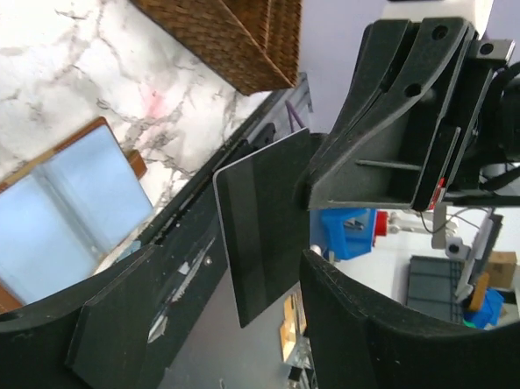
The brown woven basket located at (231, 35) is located 12 inches from the end effector's fingertips.
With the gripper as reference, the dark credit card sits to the right.
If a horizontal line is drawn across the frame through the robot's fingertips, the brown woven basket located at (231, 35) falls above it.
